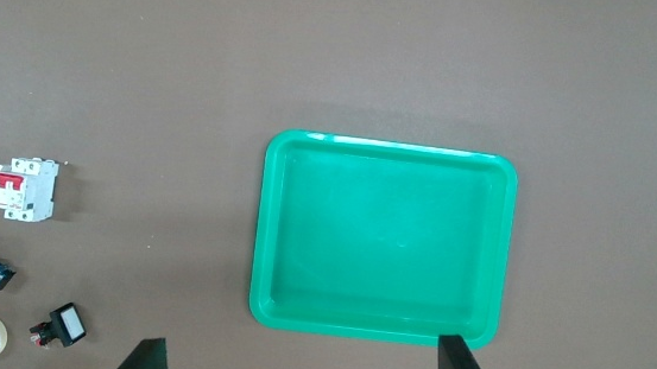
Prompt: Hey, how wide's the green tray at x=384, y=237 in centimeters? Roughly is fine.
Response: around 33cm

